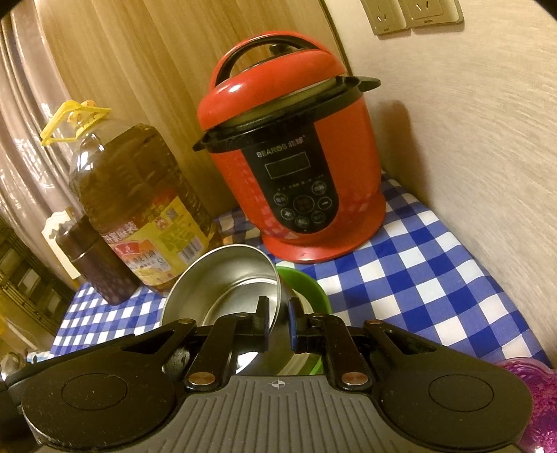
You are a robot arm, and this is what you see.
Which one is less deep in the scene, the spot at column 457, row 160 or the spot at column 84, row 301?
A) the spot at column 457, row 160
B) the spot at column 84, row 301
A
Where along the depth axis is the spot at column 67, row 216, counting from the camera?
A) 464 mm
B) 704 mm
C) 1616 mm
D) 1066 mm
D
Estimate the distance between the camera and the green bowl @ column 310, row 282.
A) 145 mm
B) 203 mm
B
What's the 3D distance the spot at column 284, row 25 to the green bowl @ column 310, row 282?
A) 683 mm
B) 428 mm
B
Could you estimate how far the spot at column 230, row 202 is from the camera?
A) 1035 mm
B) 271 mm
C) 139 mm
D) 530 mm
D
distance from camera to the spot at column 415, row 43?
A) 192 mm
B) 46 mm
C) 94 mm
A
